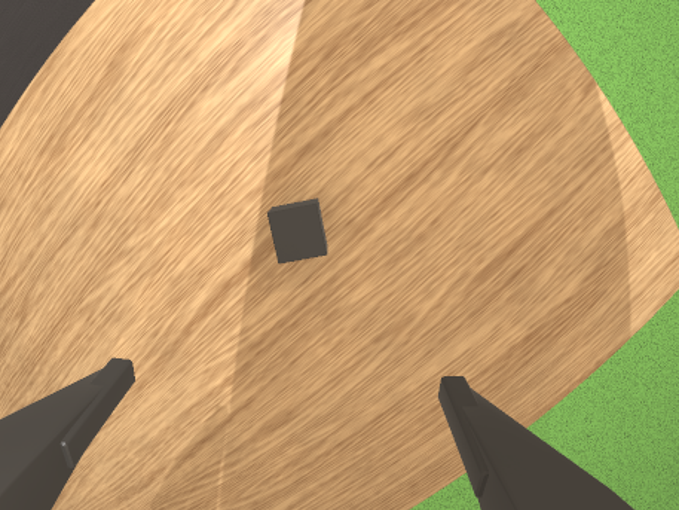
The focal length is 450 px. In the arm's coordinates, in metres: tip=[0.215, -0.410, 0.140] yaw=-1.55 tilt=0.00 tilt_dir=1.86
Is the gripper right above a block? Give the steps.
Block: at (297, 231)
Spot straight below the gripper: (314, 225)
Error right in the picture ≈ -0.011 m
Error up in the picture ≈ -0.004 m
Picture right, in the arm's axes = (cos(yaw), sin(yaw)) = (cos(-1.55), sin(-1.55)) = (0.021, -1.000)
Picture up, in the arm's axes = (-sin(yaw), cos(yaw)) = (1.000, 0.021)
Move = error right × picture right + error up × picture up = -0.011 × (0.021, -1.000) + (-0.004) × (1.000, 0.021) = (-0.004, 0.011) m
New position = tip + move = (0.215, -0.410) + (-0.004, 0.011) = (0.211, -0.399) m
Length of the move = √((-0.004)² + 0.011²) = 0.012 m
Lined up (within 0.02 m)? 0.012 < 0.02, so yes
